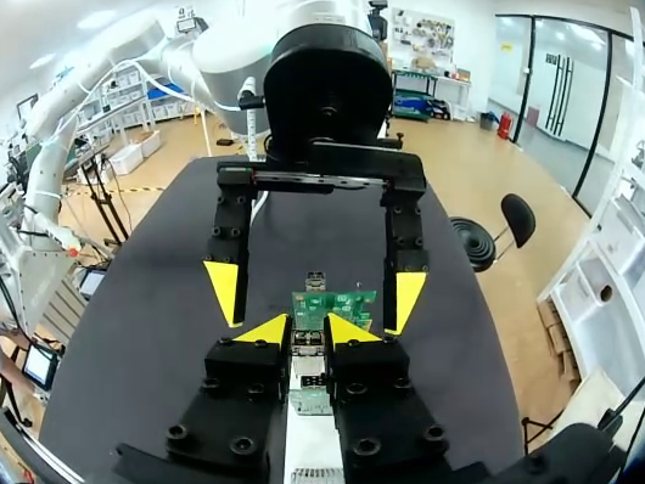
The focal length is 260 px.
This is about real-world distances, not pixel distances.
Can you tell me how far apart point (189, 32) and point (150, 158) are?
1.994 meters

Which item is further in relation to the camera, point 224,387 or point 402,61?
point 402,61

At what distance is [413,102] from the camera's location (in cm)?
319.3

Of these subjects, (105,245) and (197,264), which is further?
(105,245)

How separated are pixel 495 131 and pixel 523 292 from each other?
3462 mm

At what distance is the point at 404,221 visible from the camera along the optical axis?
0.148m

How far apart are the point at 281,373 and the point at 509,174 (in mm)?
3076

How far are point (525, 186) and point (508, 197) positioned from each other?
70.28 inches

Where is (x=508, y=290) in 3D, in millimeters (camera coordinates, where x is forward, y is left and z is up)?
(1201, -1083, -302)

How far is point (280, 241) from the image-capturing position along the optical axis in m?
0.447

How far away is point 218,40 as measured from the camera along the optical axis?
0.204 metres

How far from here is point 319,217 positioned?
1.620 feet

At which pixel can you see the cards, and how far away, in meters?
(334, 307), 0.202 meters

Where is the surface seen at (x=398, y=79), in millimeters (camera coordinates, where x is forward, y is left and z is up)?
(3183, -1166, 2422)

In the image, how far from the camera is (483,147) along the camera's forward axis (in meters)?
2.709

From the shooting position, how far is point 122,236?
1493mm

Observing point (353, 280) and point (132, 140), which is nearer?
point (353, 280)

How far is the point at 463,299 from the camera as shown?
1.147 feet
